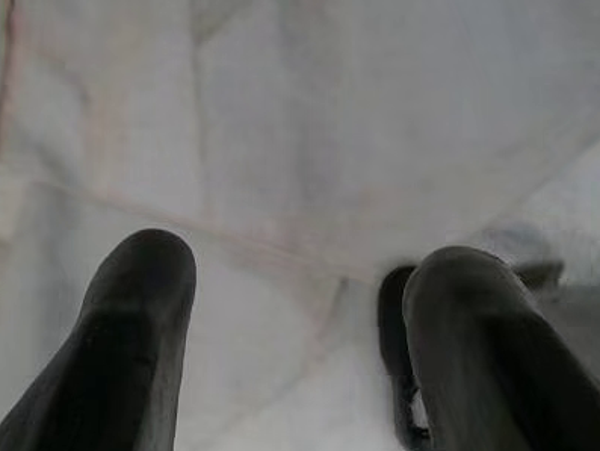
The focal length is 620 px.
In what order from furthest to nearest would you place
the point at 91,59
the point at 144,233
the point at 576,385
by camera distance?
the point at 91,59 → the point at 144,233 → the point at 576,385

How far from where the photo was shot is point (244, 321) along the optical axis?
2.127 feet

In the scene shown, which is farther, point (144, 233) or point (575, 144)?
point (575, 144)

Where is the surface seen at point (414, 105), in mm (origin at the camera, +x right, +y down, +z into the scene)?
(118, -124, 651)

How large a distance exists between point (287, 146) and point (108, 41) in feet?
0.722

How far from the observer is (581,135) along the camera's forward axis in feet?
2.146

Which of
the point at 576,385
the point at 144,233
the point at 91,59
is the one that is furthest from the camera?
the point at 91,59

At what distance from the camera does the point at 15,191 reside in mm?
648

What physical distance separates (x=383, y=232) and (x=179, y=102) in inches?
9.99

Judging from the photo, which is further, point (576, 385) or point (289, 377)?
point (289, 377)

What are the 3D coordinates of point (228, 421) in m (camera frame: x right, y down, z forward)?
(-0.076, 0.211, 0.649)

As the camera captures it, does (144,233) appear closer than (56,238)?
Yes

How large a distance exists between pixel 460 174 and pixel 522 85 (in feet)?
0.361

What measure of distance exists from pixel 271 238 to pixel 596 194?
0.339 meters

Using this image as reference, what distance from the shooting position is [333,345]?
2.136ft

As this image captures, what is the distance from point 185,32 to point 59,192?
0.709 feet

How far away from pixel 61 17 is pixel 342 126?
31.9 cm

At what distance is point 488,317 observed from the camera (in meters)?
0.078

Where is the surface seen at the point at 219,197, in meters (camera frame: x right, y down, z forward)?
(-0.085, -0.029, 0.647)

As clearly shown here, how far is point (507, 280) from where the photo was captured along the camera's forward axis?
9.0cm

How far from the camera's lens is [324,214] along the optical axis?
650 millimetres

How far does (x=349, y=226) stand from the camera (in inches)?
25.61

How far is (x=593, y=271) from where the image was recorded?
0.658 meters
